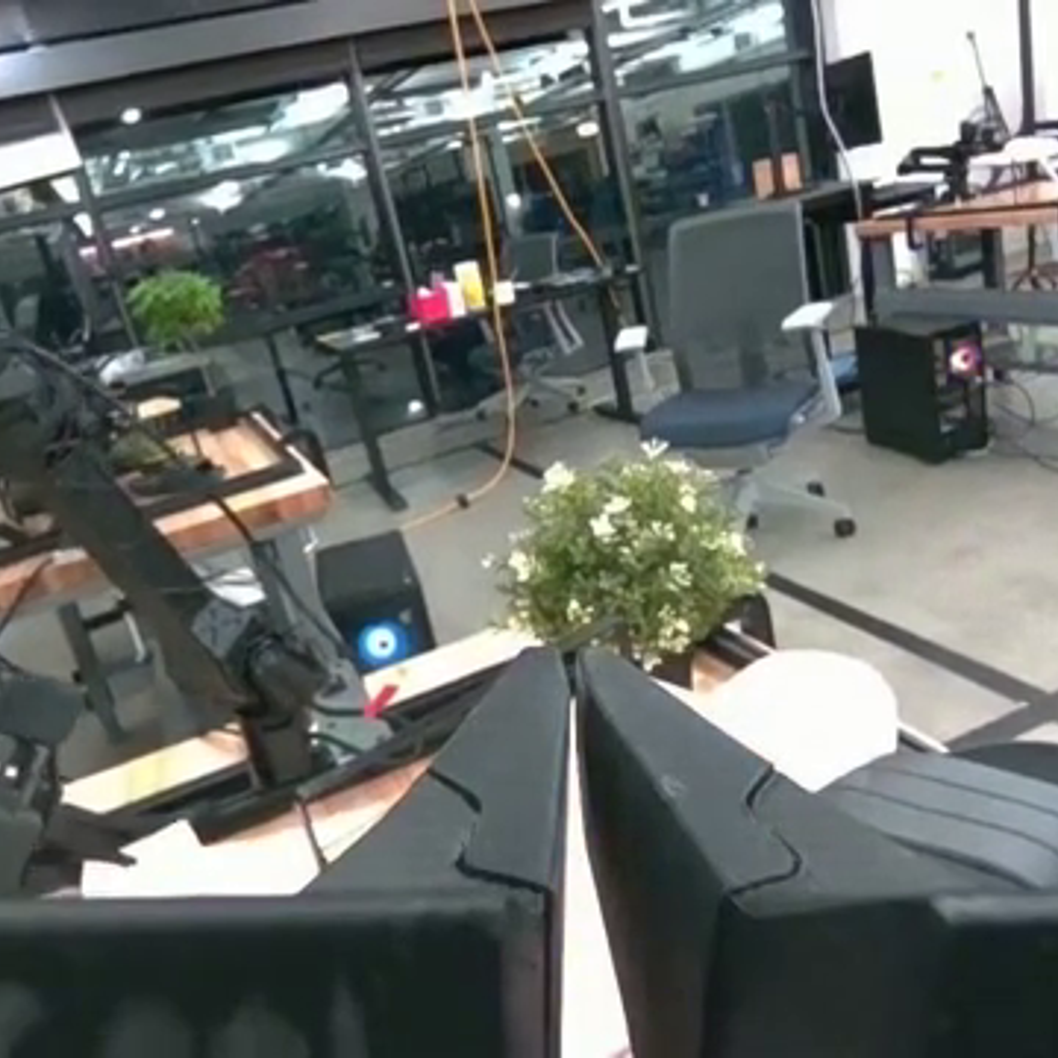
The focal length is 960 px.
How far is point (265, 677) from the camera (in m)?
0.715
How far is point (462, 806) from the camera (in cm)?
6.9
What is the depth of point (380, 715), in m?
0.808
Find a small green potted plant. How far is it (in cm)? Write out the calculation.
Position in the image: (627, 571)
Opposite edges: (530, 497), (718, 622)
Apparent span = sqrt((718 - 530)^2 + (622 - 497)^2) = 226 px
Actual span: about 15.8 cm
Depth = focal length * actual span / apparent span = 960 * 15.8 / 226 = 67.1 cm
